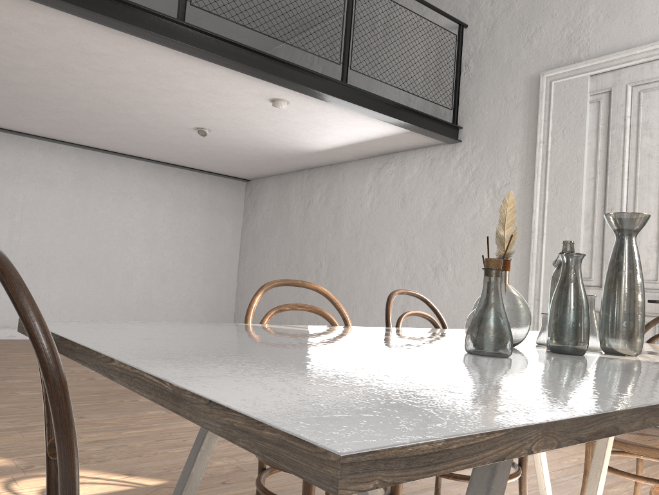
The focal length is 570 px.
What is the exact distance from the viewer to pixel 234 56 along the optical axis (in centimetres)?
411

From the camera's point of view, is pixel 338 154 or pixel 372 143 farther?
pixel 338 154

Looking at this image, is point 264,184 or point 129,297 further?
point 264,184

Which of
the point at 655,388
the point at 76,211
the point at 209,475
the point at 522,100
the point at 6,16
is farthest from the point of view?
the point at 76,211

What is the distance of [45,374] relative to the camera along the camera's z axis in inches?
26.9

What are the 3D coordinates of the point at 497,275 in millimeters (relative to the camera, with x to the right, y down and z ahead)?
(366, 50, 1242)

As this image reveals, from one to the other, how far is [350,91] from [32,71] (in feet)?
8.50

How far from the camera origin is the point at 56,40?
13.0ft

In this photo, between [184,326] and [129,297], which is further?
[129,297]

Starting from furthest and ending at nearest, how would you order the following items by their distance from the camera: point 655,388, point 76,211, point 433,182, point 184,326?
point 76,211
point 433,182
point 184,326
point 655,388

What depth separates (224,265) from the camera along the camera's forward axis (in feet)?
28.4

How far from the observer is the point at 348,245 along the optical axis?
22.5ft

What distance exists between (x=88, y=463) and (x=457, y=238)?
3.95 meters

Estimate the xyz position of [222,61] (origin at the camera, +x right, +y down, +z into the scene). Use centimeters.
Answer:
(-76, -136, 406)

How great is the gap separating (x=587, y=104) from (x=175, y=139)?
4.31 meters

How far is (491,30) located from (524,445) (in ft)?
18.6

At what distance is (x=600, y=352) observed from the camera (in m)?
1.57

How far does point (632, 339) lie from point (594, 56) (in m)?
3.94

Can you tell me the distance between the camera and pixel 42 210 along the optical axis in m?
7.07

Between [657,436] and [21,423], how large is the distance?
319 cm

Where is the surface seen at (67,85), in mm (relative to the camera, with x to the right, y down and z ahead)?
(-2251, -1435, 4911)

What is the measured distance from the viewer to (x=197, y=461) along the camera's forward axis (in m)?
1.32

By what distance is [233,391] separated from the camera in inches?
24.1
